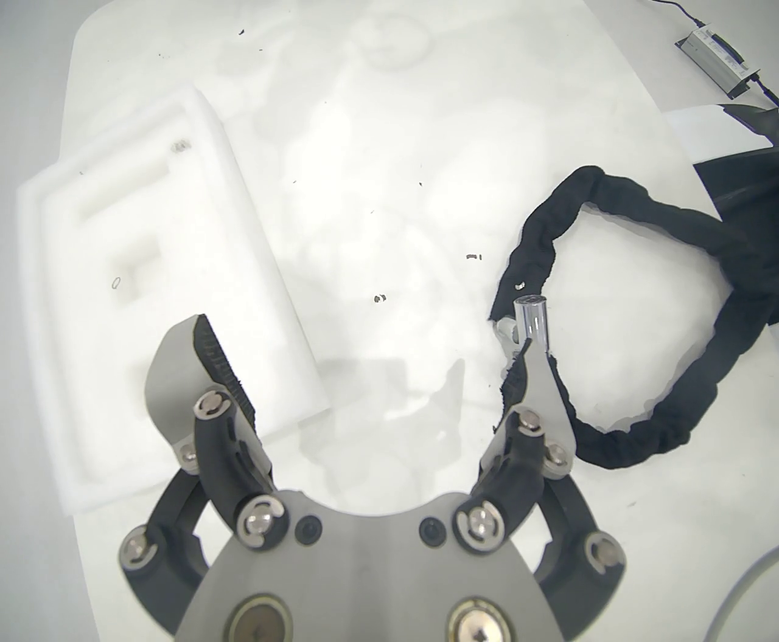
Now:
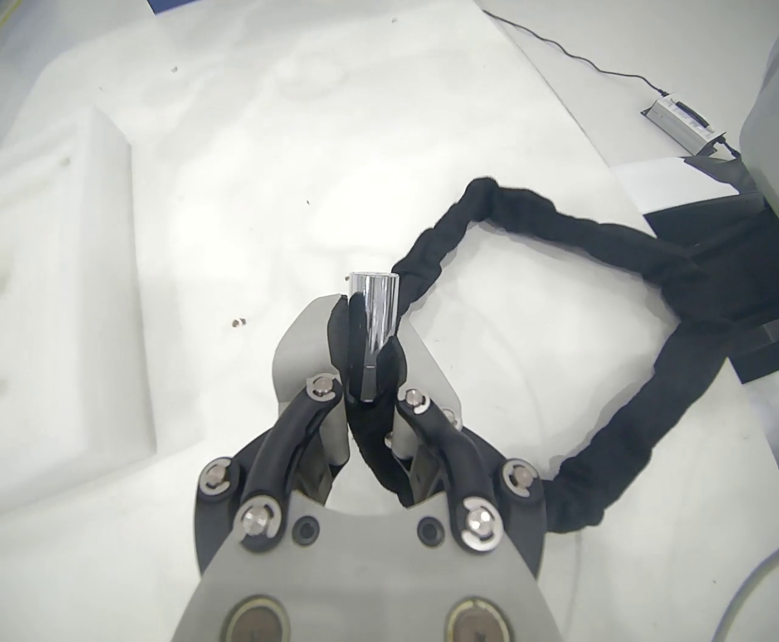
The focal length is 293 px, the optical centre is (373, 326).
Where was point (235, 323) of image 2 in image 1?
[376, 299]
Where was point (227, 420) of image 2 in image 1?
[386, 376]
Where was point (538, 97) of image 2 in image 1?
[620, 72]
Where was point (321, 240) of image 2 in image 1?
[439, 221]
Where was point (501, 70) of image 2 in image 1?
[583, 40]
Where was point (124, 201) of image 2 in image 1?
[241, 186]
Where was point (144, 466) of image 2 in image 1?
[324, 414]
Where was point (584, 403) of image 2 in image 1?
[661, 353]
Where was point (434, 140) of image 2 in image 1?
[529, 117]
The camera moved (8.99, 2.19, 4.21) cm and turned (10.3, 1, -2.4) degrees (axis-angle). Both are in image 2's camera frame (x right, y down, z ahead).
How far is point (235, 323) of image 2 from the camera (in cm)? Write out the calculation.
In image 1: (376, 299)
Lens distortion: small
With the camera's turn undone = (376, 299) rotated by (-10.3, -1, 2.4) degrees = (371, 352)
Disparity in x = 371 - 235 = 136 px
Pixels from centre = 371 - 373 = -2 px
Depth = (focal length * move right - pixels from centre * move ahead) / disparity = (293 * 8.99 - (-2) * 4.21) / 136 = (2634.07 - (-8.42)) / 136 = 2642.49 / 136 = 19.4 cm
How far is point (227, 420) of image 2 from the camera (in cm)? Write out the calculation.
In image 1: (386, 376)
Lens distortion: small
With the camera's turn undone = (386, 376) rotated by (-10.3, -1, 2.4) degrees = (378, 433)
Disparity in x = 378 - 227 = 151 px
Pixels from centre = 378 - 373 = 5 px
Depth = (focal length * move right - pixels from centre * move ahead) / disparity = (293 * 8.99 - 5 * 4.21) / 151 = (2634.07 - 21.05) / 151 = 2613.02 / 151 = 17.3 cm
